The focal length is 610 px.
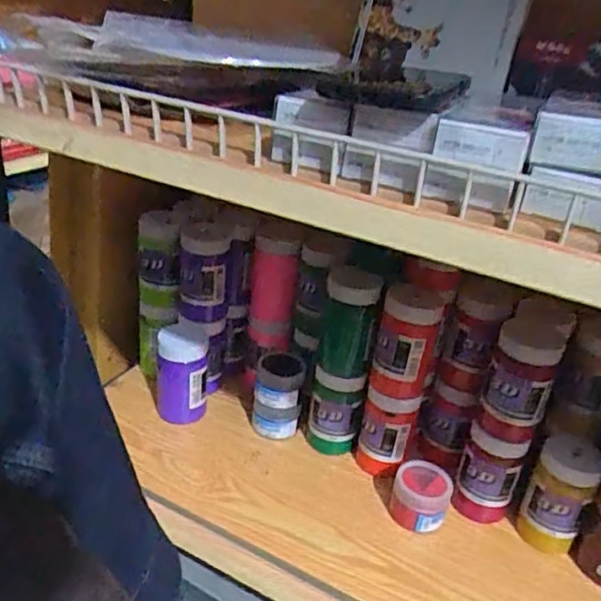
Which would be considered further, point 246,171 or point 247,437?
point 247,437

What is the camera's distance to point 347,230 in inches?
16.02

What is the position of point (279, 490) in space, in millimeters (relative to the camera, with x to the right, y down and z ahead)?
(-23, 214, 691)

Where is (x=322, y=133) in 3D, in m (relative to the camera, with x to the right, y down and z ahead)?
(0.015, -0.114, 0.420)

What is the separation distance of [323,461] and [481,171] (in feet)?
1.53

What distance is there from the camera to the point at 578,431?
61.8cm

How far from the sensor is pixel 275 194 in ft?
1.44

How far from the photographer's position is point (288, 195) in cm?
43.4

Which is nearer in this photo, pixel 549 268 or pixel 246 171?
pixel 549 268

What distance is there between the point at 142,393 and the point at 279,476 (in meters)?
0.24

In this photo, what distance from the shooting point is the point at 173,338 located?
2.442 ft

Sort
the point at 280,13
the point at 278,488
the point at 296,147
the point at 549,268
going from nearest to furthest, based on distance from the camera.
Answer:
the point at 549,268 → the point at 296,147 → the point at 280,13 → the point at 278,488

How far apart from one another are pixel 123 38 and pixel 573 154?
440 millimetres

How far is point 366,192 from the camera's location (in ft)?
1.37

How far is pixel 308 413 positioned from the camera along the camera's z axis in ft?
2.41

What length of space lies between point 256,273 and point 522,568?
452 millimetres

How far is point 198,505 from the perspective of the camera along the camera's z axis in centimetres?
66.6

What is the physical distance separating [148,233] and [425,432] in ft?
1.40

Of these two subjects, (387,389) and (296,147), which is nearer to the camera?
(296,147)

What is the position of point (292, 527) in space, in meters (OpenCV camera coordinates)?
(-0.009, 0.240, 0.650)

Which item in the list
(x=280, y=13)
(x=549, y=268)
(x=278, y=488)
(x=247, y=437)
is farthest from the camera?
(x=247, y=437)

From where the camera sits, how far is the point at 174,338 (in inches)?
29.42

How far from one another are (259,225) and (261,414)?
235 mm
